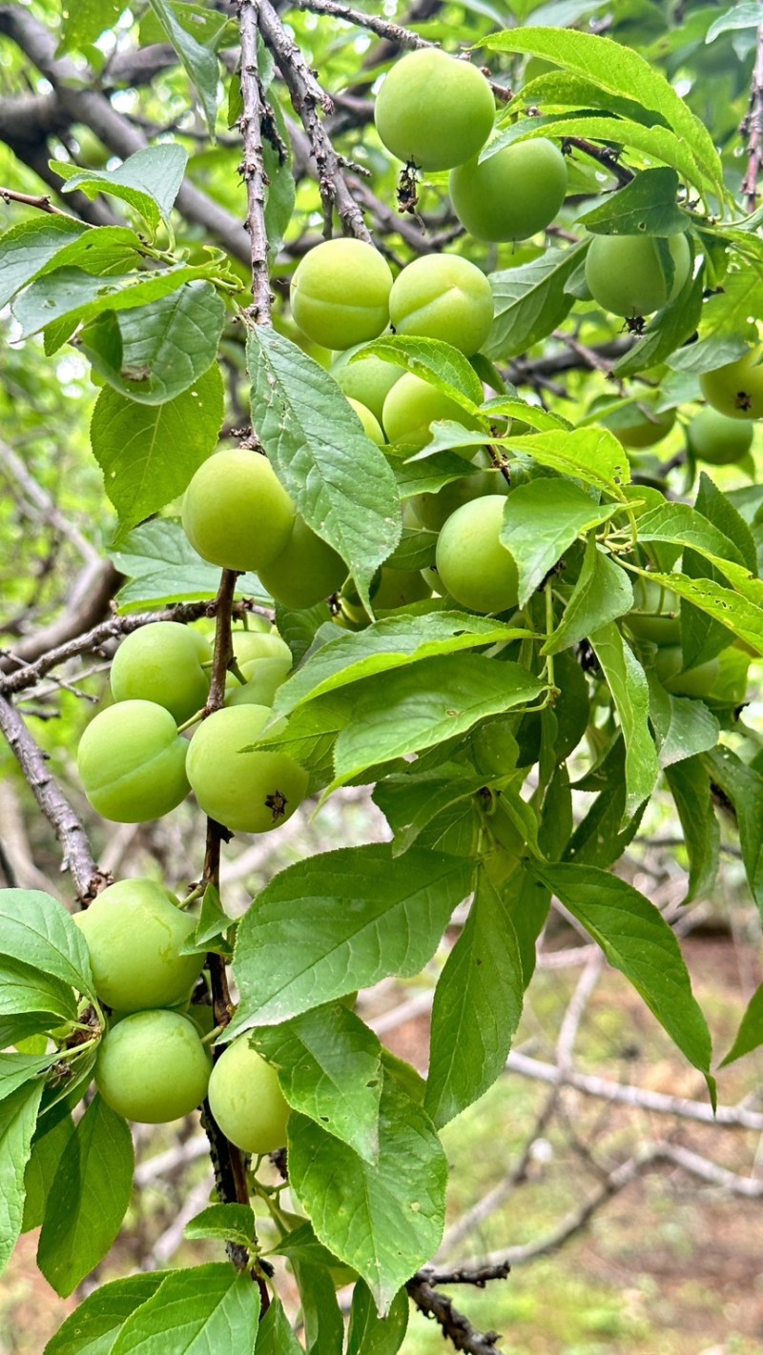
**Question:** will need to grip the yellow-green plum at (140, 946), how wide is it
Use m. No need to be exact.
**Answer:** 0.04

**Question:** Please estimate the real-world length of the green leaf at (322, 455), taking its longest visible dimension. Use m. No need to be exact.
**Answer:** 0.08

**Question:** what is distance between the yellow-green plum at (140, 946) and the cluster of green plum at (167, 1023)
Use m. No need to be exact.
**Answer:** 0.02

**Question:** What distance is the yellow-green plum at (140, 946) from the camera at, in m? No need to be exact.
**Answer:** 0.40

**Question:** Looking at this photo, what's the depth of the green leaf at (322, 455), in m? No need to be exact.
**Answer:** 0.37

